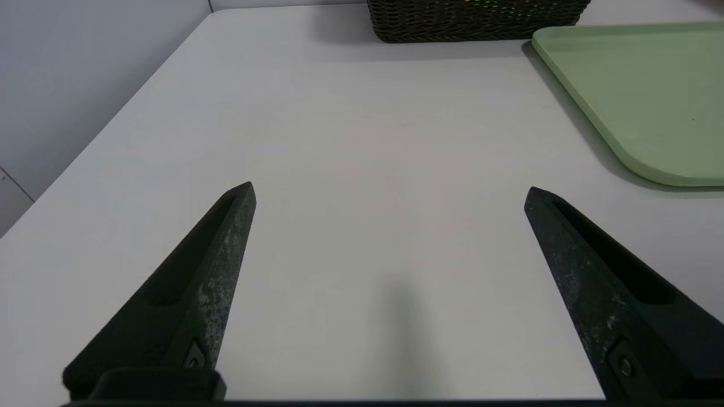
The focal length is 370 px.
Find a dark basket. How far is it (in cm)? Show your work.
Location: (408, 20)
Edge pixels: (371, 21), (576, 21)
Size in the image = 576 − 371 = 205 px
Actual size ≈ 23.4 cm
Depth = focal length × actual size / size in the image = 370 × 23.4 / 205 = 42.2 cm
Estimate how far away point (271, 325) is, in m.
0.18
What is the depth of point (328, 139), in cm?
29.9
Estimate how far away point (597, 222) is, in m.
0.22
